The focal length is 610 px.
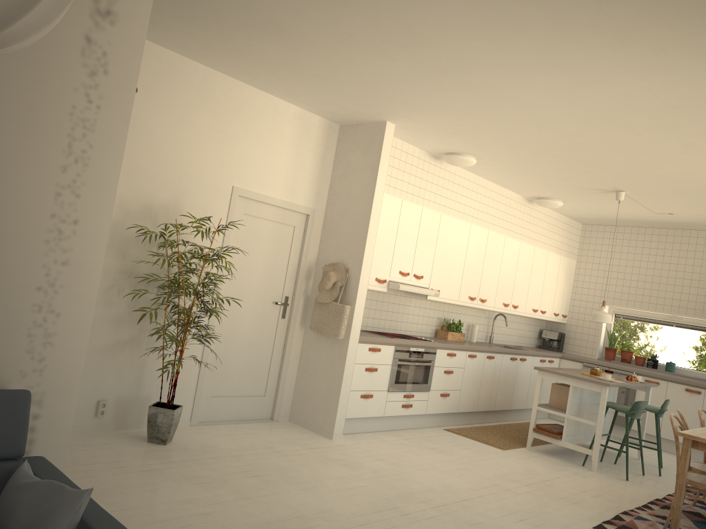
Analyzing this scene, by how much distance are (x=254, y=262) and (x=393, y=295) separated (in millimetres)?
1930

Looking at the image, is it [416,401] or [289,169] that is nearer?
[289,169]

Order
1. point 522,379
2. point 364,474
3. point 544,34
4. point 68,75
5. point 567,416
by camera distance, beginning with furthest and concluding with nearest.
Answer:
point 522,379
point 567,416
point 364,474
point 544,34
point 68,75

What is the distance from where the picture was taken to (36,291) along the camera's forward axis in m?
2.47

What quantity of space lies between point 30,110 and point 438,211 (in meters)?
4.83

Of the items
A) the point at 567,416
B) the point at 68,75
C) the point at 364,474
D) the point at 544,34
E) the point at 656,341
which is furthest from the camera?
the point at 656,341

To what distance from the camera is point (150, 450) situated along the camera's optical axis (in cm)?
426

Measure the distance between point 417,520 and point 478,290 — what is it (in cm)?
395

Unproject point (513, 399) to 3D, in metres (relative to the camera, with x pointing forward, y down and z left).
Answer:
(7.79, 1.77, -2.04)

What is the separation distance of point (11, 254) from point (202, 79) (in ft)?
9.35

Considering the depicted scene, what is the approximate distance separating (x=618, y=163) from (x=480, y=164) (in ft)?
4.74

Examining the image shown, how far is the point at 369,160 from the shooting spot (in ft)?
18.4

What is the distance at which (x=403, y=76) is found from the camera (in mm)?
4353

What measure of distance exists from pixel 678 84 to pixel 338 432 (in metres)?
3.77

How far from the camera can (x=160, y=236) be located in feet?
14.3

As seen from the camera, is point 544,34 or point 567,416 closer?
point 544,34

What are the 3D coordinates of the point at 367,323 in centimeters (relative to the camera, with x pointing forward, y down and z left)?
(651, 68, -16)

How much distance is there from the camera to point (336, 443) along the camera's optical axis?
5298 millimetres

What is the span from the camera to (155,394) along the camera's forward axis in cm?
481

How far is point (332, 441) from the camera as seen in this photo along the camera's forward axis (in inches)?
210

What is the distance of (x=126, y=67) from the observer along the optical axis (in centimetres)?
264

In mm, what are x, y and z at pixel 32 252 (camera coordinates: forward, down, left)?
(2441, -30, 1279)
